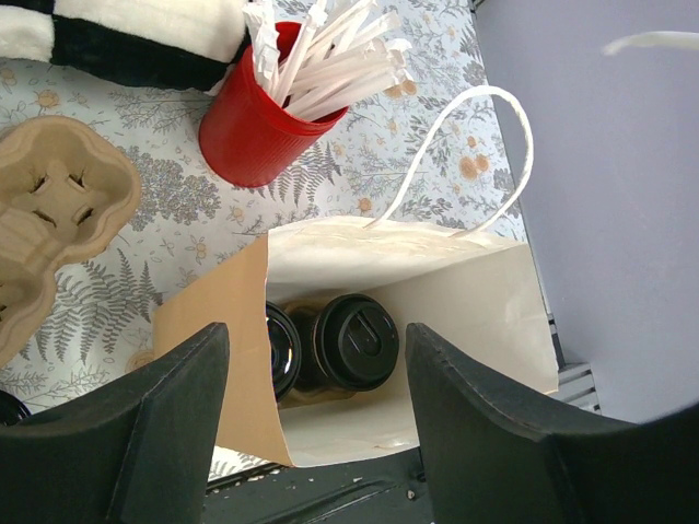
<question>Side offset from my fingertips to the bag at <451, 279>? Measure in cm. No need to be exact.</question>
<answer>11 right</answer>
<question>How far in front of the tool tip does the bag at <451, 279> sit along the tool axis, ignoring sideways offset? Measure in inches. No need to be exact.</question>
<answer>7</answer>
